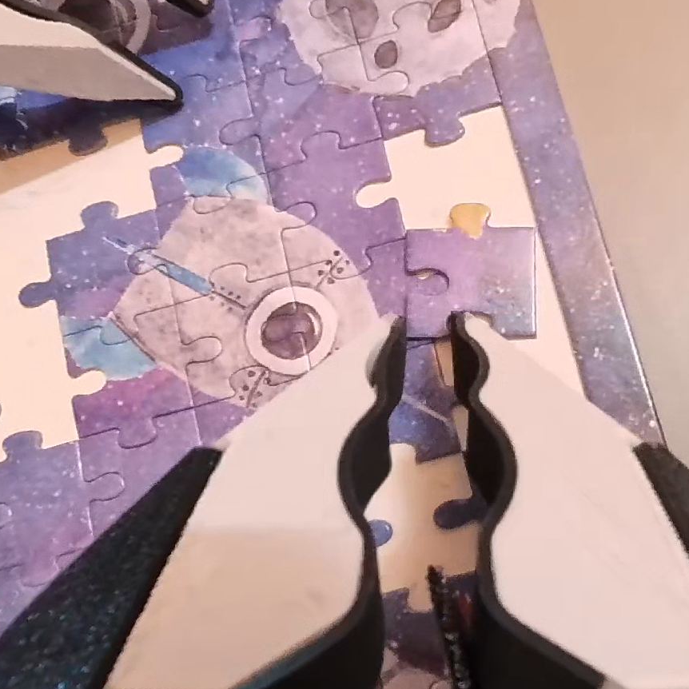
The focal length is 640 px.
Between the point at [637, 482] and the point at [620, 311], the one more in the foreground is the point at [637, 482].
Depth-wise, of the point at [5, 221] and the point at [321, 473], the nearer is the point at [321, 473].
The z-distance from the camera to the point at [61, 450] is 0.175 meters.
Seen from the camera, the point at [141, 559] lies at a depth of 0.080 meters.
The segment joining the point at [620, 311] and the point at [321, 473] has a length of 0.091 meters.
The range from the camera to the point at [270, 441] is 0.098 meters.
